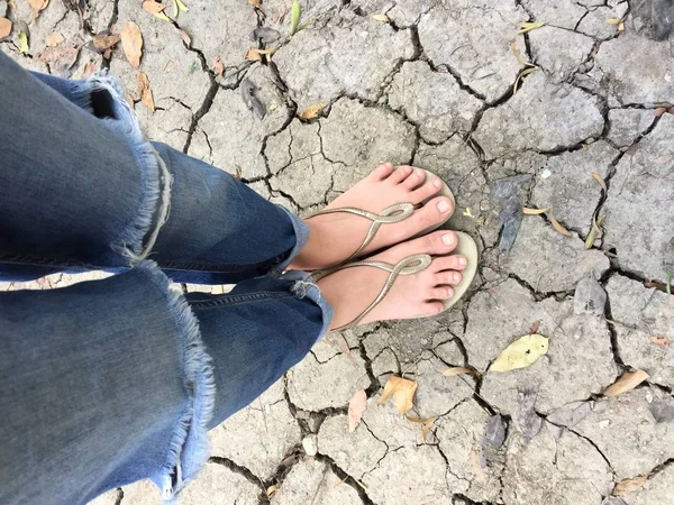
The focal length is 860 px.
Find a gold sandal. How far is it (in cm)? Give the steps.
Pixel: (412, 269)
Endpoints: (315, 281), (476, 260)
Apparent size = √((476 - 315)² + (281 - 260)²) = 162 px
Physical size ≈ 19.8 cm
Depth = focal length · physical size / apparent size = 860 · 19.8 / 162 = 105.1 cm
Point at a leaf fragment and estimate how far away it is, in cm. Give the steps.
Pixel: (521, 352)
Endpoints: (490, 370), (547, 339)
Apparent size = √((547 - 490)² + (370 - 339)²) = 65 px
Physical size ≈ 7.7 cm
Depth = focal length · physical size / apparent size = 860 · 7.7 / 65 = 101.9 cm
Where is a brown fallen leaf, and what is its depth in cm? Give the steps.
Pixel: (626, 383)
Endpoints: (603, 394), (645, 373)
Apparent size = √((645 - 603)² + (394 - 373)²) = 47 px
Physical size ≈ 5.2 cm
Depth = focal length · physical size / apparent size = 860 · 5.2 / 47 = 95.1 cm
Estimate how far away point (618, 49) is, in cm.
99.2
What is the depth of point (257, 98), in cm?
115.4
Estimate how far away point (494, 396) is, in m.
1.014
